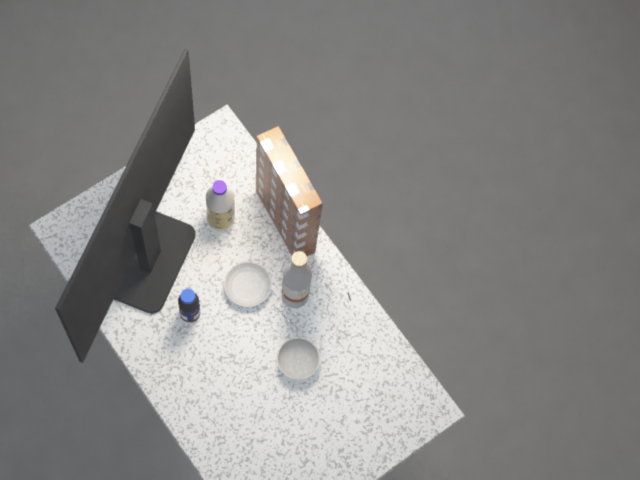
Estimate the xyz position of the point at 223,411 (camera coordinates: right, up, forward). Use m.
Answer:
(-0.201, -0.358, 2.619)

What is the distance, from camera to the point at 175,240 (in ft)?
8.98

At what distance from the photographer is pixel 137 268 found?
271.0cm

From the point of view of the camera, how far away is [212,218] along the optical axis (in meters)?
2.70

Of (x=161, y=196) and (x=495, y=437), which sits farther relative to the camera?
(x=495, y=437)

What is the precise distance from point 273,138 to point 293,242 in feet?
0.82

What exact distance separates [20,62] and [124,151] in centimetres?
42.3

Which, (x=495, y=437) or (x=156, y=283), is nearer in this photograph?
(x=156, y=283)

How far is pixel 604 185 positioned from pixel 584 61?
40.7 cm

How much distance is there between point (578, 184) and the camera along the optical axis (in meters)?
3.63

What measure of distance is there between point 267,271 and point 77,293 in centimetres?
54.1

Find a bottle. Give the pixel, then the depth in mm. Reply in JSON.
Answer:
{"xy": [296, 281], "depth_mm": 2564}

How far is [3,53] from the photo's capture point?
12.076 ft

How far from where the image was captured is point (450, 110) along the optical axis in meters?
3.70

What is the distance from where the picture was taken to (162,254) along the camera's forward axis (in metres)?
2.73

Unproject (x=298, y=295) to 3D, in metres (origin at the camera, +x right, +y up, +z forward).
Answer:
(-0.045, -0.116, 2.627)

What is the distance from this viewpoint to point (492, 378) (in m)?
3.41

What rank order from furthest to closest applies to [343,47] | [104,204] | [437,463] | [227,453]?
1. [343,47]
2. [437,463]
3. [104,204]
4. [227,453]
